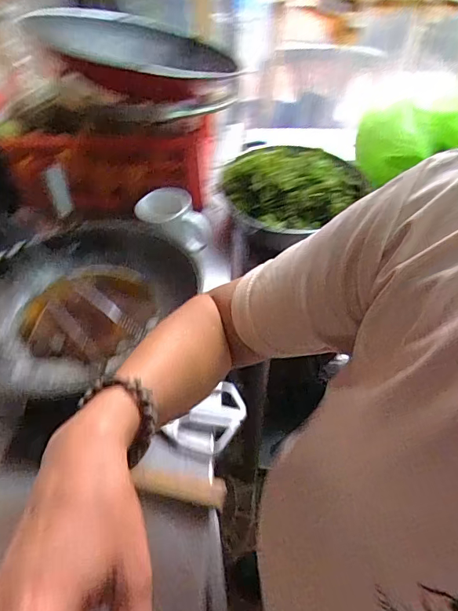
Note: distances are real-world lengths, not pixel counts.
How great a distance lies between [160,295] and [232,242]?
0.511ft

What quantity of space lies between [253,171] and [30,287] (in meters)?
0.397

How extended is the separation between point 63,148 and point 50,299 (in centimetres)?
30.6

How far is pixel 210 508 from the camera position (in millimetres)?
480

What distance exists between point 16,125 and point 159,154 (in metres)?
0.301

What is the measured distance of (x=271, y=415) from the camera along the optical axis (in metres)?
1.269

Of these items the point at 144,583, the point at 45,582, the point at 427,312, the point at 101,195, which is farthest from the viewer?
the point at 101,195

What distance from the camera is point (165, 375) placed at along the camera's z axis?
1.024 feet

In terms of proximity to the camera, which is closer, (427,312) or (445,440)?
(445,440)

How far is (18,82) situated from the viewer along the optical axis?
0.867 metres

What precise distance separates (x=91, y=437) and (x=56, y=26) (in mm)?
884

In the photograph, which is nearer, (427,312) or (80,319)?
(427,312)

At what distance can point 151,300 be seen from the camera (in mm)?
767

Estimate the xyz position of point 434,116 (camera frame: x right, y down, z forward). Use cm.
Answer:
(32.6, -30.0, 69.9)

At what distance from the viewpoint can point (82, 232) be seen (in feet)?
2.271

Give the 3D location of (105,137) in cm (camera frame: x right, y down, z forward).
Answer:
(-21.9, -29.6, 77.8)

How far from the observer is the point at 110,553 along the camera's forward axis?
0.623 feet

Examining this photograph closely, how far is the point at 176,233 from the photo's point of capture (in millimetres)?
715

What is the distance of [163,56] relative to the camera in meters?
0.957

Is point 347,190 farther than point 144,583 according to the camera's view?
Yes

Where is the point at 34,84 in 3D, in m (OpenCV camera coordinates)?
(-0.386, -0.439, 0.874)

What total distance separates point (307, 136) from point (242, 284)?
0.864 metres

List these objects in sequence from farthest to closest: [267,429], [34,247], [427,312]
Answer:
[267,429] > [34,247] > [427,312]
